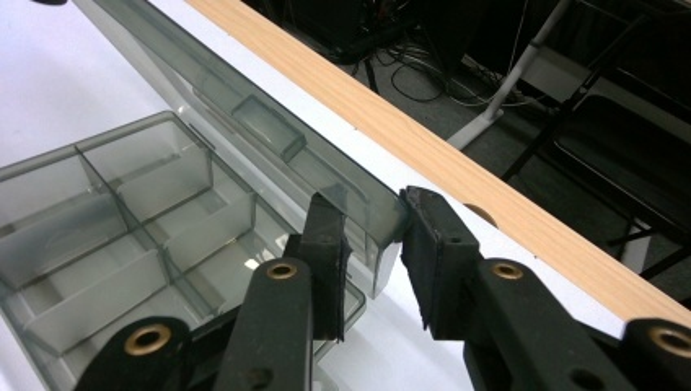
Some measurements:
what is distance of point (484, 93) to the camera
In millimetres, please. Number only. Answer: 1819
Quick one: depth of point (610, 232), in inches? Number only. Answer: 54.9
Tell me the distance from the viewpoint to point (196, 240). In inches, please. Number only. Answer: 8.4
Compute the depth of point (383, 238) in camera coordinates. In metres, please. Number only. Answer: 0.090
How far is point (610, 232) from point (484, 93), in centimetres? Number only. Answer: 86.0
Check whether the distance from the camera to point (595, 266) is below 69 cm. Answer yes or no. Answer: yes
